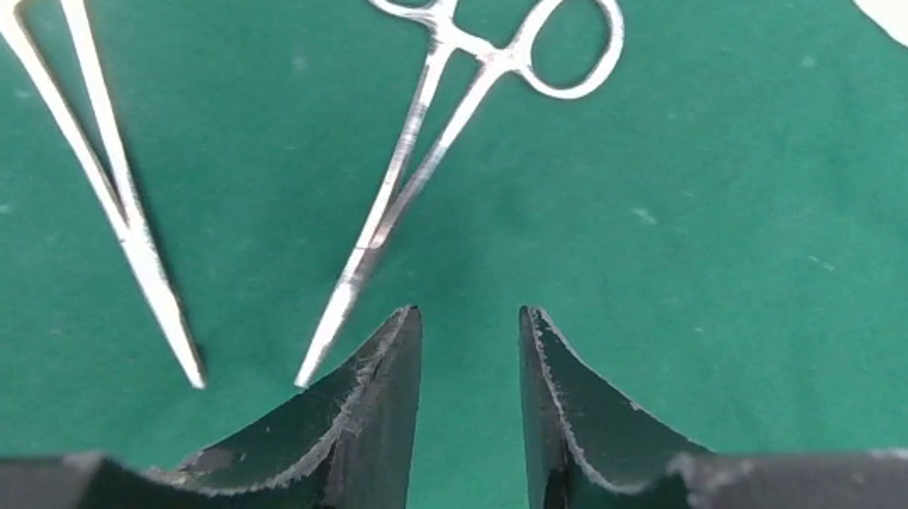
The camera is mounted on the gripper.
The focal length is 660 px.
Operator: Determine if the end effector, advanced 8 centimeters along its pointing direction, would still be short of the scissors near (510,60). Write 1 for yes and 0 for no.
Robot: 0
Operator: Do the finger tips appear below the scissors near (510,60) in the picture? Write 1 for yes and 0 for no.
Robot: 1.
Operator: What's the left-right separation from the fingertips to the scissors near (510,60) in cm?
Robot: Approximately 0.9 centimeters to the right.
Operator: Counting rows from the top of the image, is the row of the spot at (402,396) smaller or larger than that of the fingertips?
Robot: The row number is larger for the spot at (402,396).
